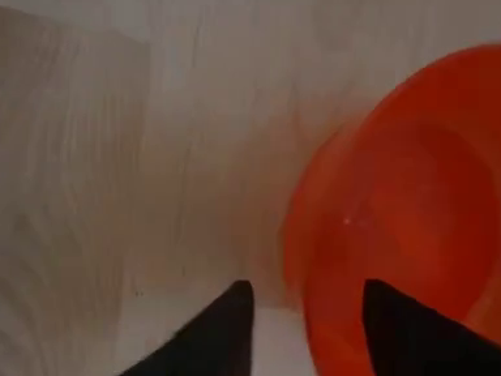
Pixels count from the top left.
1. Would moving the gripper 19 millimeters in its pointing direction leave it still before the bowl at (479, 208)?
yes
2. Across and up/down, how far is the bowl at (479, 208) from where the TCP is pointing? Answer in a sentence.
Aligning the claw with the bowl at (479, 208) in the gripper frame takes 58 millimeters right and 12 millimeters up.
